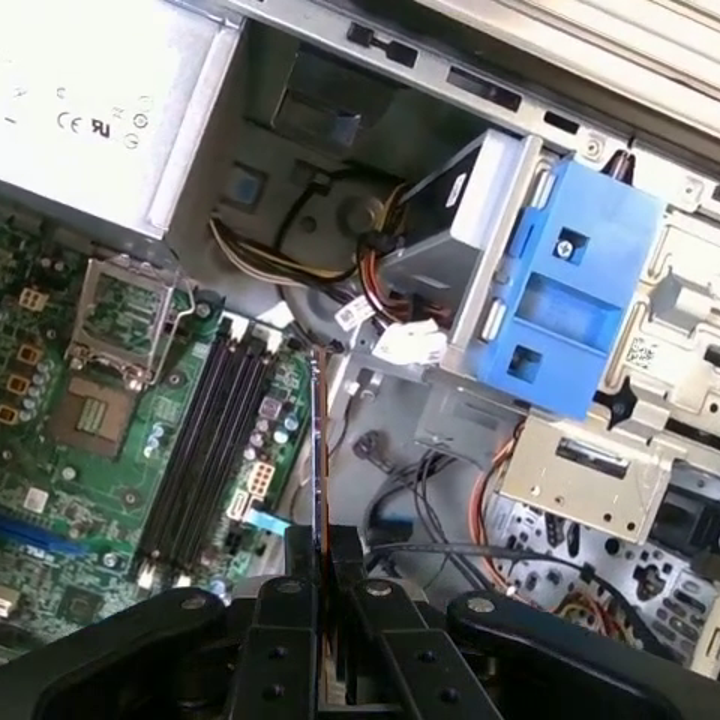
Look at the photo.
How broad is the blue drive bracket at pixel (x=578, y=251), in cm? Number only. 4.5
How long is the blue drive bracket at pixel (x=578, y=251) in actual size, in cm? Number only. 8.1
